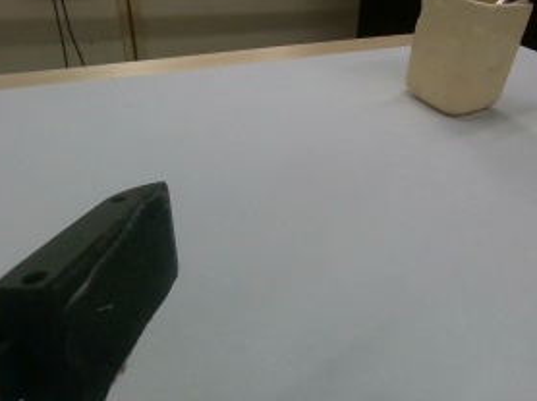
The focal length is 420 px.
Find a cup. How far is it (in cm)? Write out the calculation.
Pixel: (470, 29)
Opposite edges: (414, 38), (512, 62)
Size in the image = √((512 - 414)² + (62 - 38)²) = 101 px
Actual size ≈ 9.6 cm
Distance from the camera = focal length × actual size / size in the image = 420 × 9.6 / 101 = 39.9 cm
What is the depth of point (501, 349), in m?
0.199
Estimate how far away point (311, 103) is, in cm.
40.2
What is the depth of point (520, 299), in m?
0.227
